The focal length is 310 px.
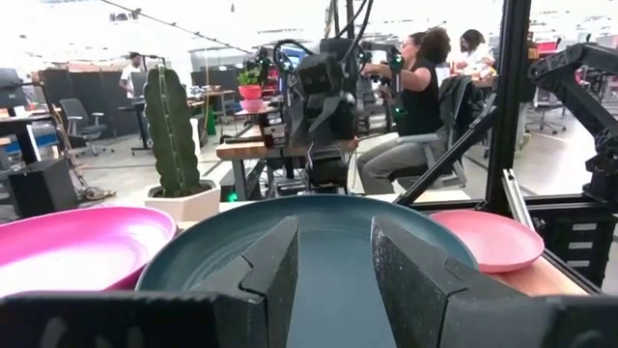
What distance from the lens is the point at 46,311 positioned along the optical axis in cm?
3.4

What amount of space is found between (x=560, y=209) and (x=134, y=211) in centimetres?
78.9

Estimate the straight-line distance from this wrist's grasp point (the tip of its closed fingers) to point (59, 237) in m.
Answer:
0.31

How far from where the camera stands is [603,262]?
667 mm

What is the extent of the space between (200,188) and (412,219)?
17.81 inches

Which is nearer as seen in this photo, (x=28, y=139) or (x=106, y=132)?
(x=28, y=139)

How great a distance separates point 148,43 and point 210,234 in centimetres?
557.3

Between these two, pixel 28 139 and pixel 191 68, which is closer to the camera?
pixel 28 139

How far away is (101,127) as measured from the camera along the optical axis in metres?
4.91

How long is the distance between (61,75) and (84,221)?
5.57 m

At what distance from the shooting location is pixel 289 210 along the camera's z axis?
0.26 m

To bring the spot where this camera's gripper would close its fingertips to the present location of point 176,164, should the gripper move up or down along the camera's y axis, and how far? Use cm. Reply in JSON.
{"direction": "up", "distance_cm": 4.0}

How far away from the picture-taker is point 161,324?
0.113 feet

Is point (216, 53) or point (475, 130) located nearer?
point (475, 130)

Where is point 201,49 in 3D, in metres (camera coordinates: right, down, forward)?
(-1.721, -1.990, 4.869)

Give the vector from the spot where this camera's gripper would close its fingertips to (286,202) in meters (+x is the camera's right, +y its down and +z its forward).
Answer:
(-0.031, 0.002, 0.154)

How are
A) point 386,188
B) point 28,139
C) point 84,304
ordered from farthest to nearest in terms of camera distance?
point 28,139 → point 386,188 → point 84,304

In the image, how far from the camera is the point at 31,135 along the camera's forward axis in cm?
337.6

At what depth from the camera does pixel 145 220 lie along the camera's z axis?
0.971 ft

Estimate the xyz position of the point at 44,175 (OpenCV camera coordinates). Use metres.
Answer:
(-2.429, -0.015, 2.821)

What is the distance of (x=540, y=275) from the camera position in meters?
0.48

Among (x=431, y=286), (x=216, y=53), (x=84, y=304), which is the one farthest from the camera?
(x=216, y=53)

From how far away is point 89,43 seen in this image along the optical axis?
4661mm

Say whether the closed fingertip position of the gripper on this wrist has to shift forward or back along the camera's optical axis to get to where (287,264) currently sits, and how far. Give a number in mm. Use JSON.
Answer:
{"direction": "back", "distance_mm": 33}

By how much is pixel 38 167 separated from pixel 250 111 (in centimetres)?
229.7

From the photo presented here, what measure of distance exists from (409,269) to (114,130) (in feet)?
19.70

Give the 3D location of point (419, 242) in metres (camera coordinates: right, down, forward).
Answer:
(0.029, 0.017, 0.083)
